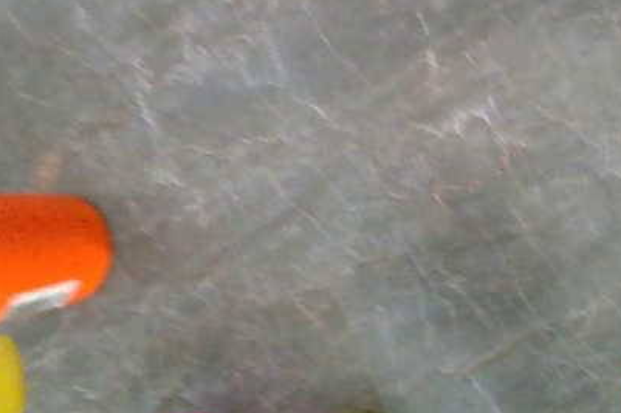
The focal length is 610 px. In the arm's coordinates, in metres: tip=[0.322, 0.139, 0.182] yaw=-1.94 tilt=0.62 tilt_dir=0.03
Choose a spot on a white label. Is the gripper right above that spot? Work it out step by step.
White label: at (54, 297)
Where the gripper would land: (433, 266)
Gap right in the picture ≈ -0.155 m
Gap up in the picture ≈ -0.013 m
Picture right, in the arm's axes = (cos(yaw), sin(yaw)) = (cos(-1.94), sin(-1.94)) = (-0.361, -0.933)
Picture up, in the arm's axes = (-sin(yaw), cos(yaw)) = (0.933, -0.361)
Move = gap right × picture right + gap up × picture up = -0.155 × (-0.361, -0.933) + (-0.013) × (0.933, -0.361) = (0.044, 0.149) m
Target = tip + move = (0.322, 0.139) + (0.044, 0.149) = (0.366, 0.288) m
Length of the move = √(0.044² + 0.149²) = 0.155 m
Lined up (within 0.02 m)? 0.155 ≥ 0.02, so no
